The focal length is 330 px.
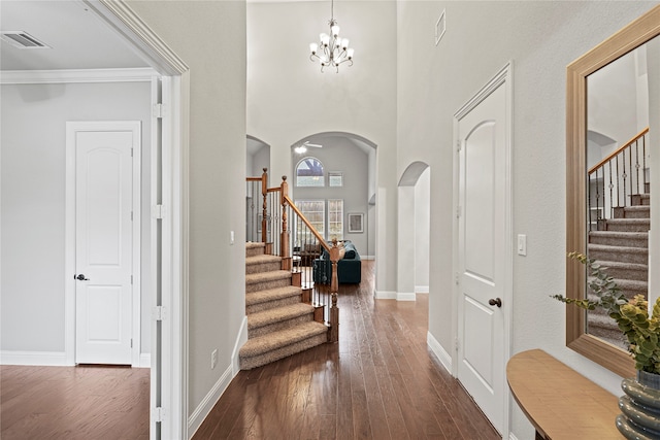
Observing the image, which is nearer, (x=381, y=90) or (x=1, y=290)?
(x=1, y=290)

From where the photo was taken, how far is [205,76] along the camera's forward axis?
258 centimetres

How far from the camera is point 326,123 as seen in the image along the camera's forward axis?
6664 millimetres

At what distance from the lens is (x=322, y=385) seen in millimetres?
3043

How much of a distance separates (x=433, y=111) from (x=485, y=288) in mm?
2266

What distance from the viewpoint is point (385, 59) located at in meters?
6.56

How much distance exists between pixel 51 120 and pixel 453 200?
164 inches

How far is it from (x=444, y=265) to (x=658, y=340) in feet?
8.89

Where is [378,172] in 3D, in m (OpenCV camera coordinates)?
(0.96, -0.93, 6.59)

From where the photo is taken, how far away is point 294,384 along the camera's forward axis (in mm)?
3053

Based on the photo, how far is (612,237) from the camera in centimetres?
133

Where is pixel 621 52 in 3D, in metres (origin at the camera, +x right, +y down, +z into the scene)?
(1.11, -0.64, 1.27)

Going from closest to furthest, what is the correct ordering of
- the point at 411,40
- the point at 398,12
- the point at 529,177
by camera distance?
1. the point at 529,177
2. the point at 411,40
3. the point at 398,12

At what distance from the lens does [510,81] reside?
7.12 ft

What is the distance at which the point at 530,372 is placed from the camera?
60.0 inches

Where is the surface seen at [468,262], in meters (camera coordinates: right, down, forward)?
(1.20, 0.37, 2.90)

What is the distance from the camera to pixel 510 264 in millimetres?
2162

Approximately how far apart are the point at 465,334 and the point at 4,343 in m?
4.60

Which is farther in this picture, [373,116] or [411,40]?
[373,116]

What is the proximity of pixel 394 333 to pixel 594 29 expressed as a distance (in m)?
3.88

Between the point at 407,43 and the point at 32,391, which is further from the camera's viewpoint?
the point at 407,43

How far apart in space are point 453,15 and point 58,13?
3.26 m

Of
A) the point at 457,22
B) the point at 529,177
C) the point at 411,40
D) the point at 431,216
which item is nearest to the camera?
the point at 529,177
